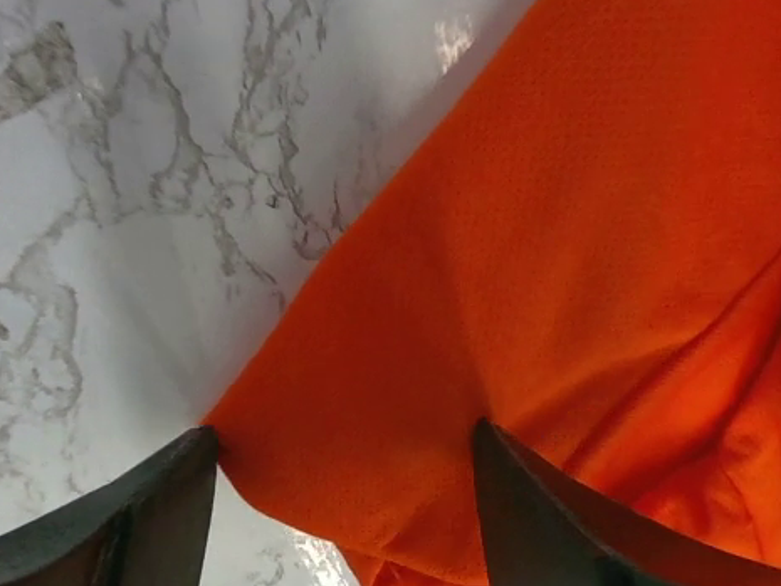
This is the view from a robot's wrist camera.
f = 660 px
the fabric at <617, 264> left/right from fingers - 5.9 centimeters to the right.
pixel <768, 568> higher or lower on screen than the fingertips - Lower.
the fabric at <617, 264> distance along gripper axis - 2.4 centimeters.
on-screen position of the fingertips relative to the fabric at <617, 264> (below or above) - Below.
